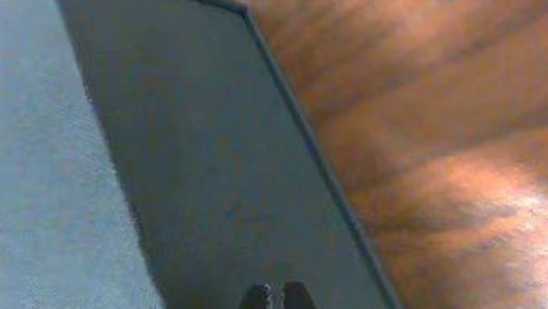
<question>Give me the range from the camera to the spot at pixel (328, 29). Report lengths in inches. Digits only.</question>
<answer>6.8</answer>
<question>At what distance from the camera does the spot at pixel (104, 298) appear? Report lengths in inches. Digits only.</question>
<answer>4.3</answer>
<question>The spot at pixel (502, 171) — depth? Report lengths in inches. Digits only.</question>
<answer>5.6</answer>
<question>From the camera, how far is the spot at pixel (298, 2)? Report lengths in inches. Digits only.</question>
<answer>7.1</answer>
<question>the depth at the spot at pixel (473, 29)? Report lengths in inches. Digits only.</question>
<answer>5.7</answer>
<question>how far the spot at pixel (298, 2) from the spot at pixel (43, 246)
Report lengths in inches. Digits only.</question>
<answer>4.5</answer>
